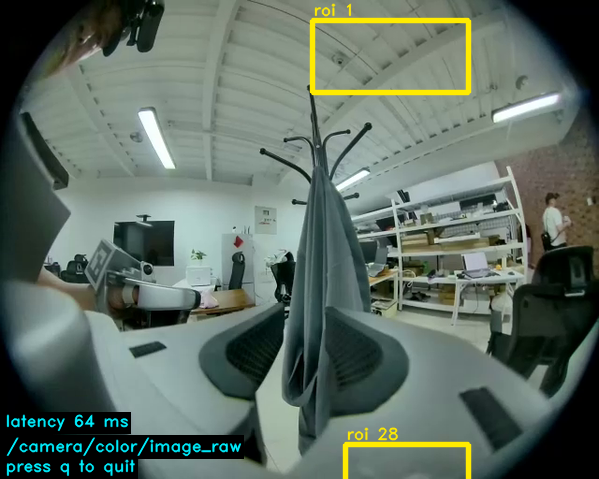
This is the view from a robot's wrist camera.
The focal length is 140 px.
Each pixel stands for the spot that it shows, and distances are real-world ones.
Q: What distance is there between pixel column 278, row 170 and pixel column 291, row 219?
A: Somewhere around 3.7 feet.
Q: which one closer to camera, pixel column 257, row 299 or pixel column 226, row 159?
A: Pixel column 226, row 159, by the look of it.
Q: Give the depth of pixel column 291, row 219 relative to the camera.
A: Around 10.8 feet.
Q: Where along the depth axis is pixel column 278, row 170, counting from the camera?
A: It's about 9.4 feet away.
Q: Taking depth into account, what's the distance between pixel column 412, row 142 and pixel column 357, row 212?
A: It's about 9.7 feet.
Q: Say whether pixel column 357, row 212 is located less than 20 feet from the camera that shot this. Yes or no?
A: Yes
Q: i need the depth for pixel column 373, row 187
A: Pixel column 373, row 187 sits about 10.3 feet away.
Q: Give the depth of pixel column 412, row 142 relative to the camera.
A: 5.8 feet.
